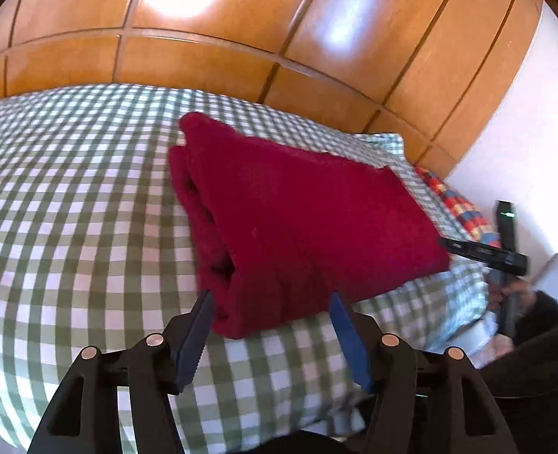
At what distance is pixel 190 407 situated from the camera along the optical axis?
0.121m

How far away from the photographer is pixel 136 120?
1.031 feet

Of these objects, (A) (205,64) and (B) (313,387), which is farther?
(A) (205,64)

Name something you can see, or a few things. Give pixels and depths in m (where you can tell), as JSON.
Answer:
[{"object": "green-and-white checked bedcover", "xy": [61, 217]}, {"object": "glossy orange-brown wooden panelling", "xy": [204, 44], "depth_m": 0.425}]

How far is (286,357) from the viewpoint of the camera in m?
0.174

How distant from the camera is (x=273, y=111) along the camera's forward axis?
0.553 meters

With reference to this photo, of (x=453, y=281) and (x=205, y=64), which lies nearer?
(x=453, y=281)

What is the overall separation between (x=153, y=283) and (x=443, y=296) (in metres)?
0.428

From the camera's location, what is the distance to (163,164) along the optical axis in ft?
0.892

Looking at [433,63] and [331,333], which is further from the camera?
[433,63]

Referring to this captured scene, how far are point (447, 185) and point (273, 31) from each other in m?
0.819

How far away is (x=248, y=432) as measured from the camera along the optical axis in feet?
0.440

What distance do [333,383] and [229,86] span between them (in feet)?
2.109

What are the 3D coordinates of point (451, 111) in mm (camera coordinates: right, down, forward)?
(792, -535, 781)

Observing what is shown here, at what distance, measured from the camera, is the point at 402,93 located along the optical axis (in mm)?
677

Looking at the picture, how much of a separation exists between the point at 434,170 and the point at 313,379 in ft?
4.240

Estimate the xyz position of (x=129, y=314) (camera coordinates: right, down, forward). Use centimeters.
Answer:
(-11.2, 6.5, 14.4)

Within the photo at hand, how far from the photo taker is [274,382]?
0.518 ft
